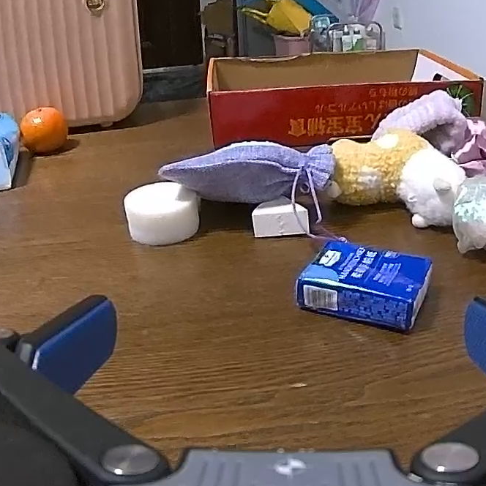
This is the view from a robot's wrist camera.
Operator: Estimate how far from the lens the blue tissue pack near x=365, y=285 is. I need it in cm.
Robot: It's 31.4 cm away.
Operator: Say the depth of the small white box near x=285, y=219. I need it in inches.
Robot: About 16.6 in from the camera.
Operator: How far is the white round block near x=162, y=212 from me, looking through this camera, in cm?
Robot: 41.5 cm from the camera.
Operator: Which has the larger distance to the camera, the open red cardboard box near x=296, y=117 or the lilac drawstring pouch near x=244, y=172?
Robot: That's the open red cardboard box.
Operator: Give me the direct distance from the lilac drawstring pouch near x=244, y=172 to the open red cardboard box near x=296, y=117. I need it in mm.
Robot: Looks like 206 mm.
